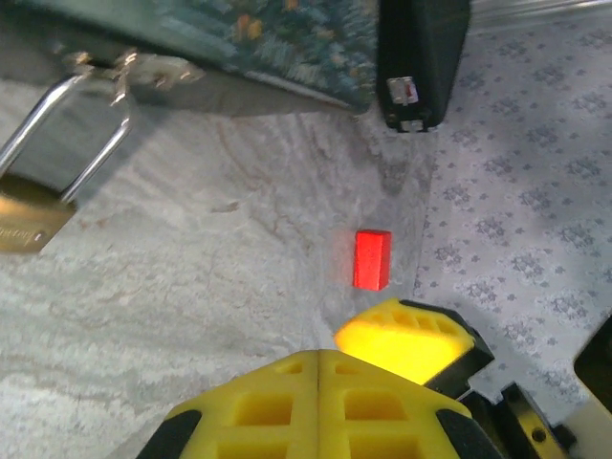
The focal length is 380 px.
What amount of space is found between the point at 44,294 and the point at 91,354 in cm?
3.6

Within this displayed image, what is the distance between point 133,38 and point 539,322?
0.69 meters

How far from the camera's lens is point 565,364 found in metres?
0.58

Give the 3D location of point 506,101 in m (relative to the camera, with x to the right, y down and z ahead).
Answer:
(0.366, -0.240, 0.695)

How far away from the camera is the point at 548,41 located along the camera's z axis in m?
0.68

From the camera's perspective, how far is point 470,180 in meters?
0.70

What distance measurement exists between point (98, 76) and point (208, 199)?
0.12m

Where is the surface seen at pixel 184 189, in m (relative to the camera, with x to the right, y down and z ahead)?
(-0.067, -0.021, 0.199)

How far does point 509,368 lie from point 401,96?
49.3cm

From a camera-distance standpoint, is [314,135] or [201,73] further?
[314,135]

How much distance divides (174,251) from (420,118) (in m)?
0.29

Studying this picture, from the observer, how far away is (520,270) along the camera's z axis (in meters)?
0.63

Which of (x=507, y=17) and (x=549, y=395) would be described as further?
(x=507, y=17)

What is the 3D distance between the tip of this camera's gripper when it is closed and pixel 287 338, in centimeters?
21.7

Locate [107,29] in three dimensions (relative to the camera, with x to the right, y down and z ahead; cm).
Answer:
(-4.0, -4.0, 7.3)

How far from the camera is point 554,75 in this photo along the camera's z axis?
66.4 centimetres

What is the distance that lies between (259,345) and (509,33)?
763 millimetres

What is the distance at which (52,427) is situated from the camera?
0.502 feet

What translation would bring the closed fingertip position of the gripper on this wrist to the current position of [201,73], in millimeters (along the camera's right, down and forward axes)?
(-30, -77, 6)

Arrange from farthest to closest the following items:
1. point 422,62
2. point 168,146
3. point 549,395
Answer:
point 549,395 → point 422,62 → point 168,146

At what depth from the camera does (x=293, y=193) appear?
0.29m

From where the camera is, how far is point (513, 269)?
0.64 metres

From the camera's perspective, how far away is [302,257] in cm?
30.9

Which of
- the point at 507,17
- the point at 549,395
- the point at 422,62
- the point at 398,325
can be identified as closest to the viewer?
the point at 398,325

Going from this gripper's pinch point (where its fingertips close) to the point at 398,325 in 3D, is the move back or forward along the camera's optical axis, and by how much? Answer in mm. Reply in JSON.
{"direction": "forward", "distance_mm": 70}

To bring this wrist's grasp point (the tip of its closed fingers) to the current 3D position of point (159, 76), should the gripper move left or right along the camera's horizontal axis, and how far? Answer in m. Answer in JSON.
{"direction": "left", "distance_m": 0.040}

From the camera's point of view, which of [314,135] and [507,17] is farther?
[507,17]
